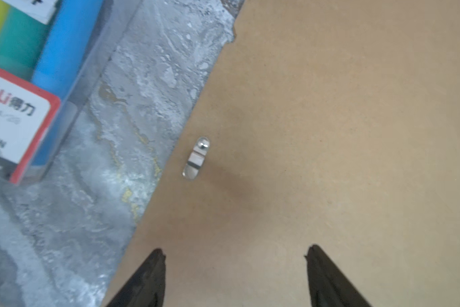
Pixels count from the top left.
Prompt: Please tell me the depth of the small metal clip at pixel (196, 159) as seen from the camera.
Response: 12.9 centimeters

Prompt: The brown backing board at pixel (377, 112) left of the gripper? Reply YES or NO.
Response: NO

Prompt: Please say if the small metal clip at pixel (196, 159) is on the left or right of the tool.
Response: left

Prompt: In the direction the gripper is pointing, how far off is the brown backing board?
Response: 8.6 centimeters

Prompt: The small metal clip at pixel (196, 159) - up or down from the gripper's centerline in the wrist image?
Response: up

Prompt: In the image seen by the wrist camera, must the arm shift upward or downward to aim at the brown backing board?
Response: up

